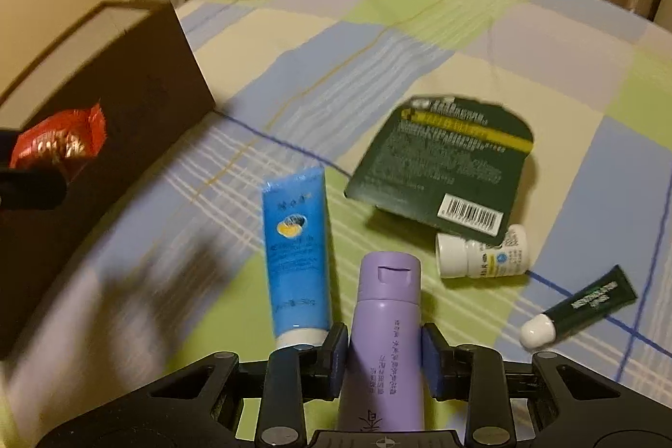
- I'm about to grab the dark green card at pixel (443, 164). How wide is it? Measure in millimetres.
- 88 millimetres
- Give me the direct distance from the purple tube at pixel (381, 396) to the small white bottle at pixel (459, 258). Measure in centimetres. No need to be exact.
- 9 centimetres
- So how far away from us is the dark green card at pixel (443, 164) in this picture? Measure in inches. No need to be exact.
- 8 inches
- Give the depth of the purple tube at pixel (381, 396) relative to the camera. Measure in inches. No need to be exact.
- 5 inches
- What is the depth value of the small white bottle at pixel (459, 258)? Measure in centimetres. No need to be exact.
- 18 centimetres
